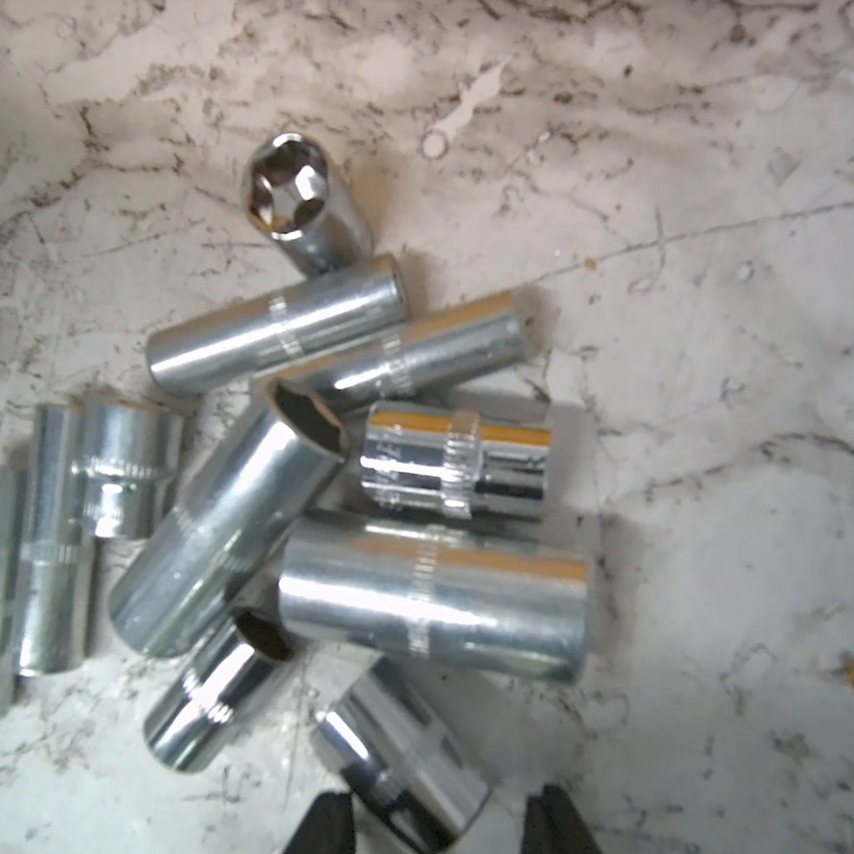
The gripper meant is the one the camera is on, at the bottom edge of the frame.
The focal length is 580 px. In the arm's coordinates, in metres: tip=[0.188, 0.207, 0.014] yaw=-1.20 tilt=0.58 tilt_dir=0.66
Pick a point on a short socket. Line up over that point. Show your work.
Short socket: pixel (404, 778)
Going straight down, the gripper lands at: (442, 833)
Offset right in the image ≈ -0.006 m
Offset up in the image ≈ 0.009 m
Image right, in the arm's axes = (cos(yaw), sin(yaw)) = (cos(-1.20), sin(-1.20)) = (0.362, -0.932)
Image up, in the arm's axes = (-sin(yaw), cos(yaw)) = (0.932, 0.362)
Move = offset right × image right + offset up × image up = -0.006 × (0.362, -0.932) + 0.009 × (0.932, 0.362) = (0.006, 0.009) m
New position = tip + move = (0.188, 0.207) + (0.006, 0.009) = (0.194, 0.216) m
Distance to move = √(0.006² + 0.009²) = 0.011 m
Already lined up (within 0.02 m)? 0.011 < 0.02, so yes
